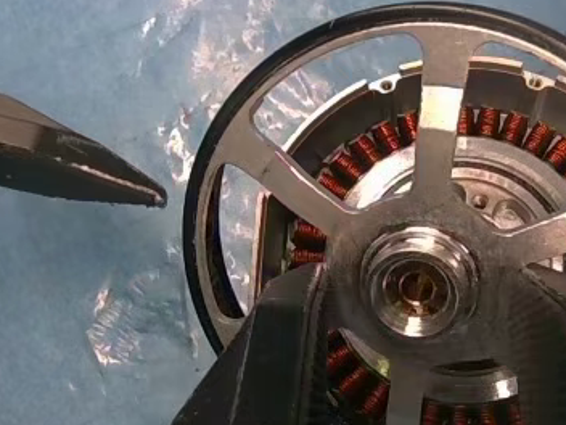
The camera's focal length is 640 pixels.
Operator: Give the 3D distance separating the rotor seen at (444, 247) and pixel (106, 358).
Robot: Approx. 12.0 centimeters.
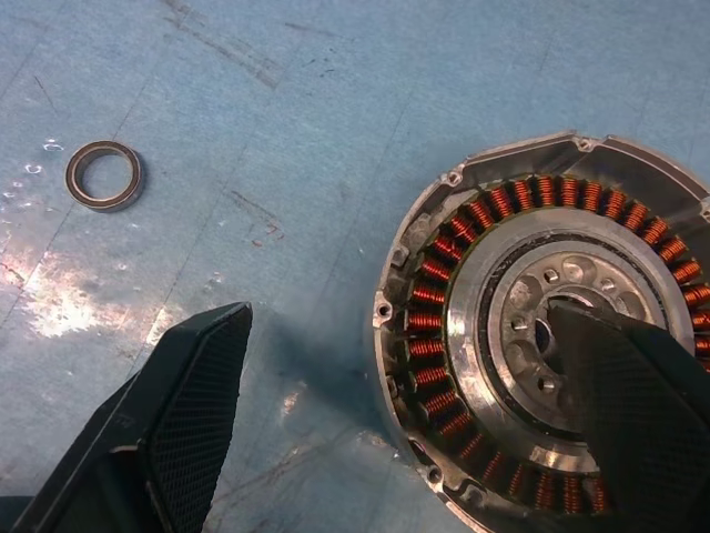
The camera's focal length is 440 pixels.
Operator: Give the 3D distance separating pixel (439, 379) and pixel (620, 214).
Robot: Approx. 6.5 centimeters.
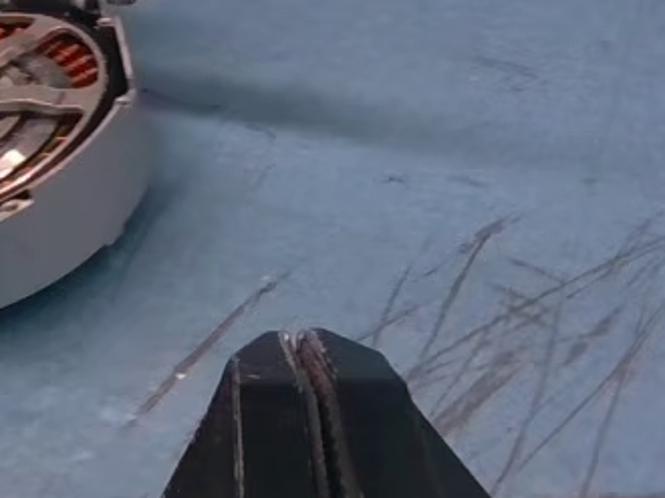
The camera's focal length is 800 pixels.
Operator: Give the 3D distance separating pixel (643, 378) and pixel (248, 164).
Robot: Approx. 10.1 centimeters.
